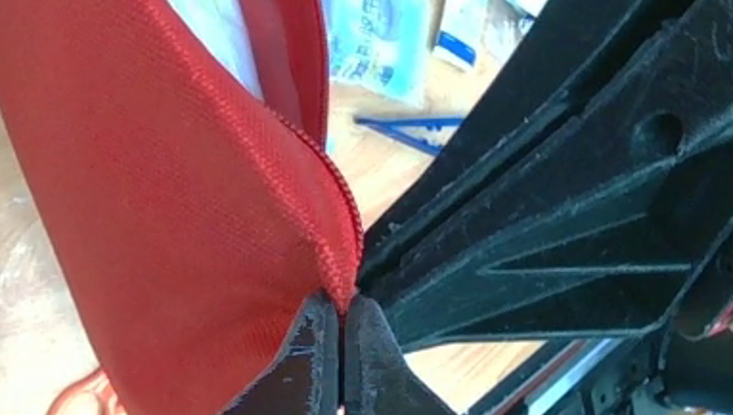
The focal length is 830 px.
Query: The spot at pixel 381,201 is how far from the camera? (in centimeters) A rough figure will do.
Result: Looks like 41 cm.
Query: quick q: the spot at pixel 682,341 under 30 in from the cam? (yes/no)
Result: yes
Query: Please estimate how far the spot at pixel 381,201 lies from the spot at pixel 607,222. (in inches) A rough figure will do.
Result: The distance is about 9 in.
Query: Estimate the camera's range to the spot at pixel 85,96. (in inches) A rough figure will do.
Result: Roughly 7 in.
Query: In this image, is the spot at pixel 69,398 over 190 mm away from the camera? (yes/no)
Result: yes
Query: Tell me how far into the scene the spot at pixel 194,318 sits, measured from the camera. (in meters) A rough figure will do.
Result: The spot at pixel 194,318 sits about 0.18 m away.
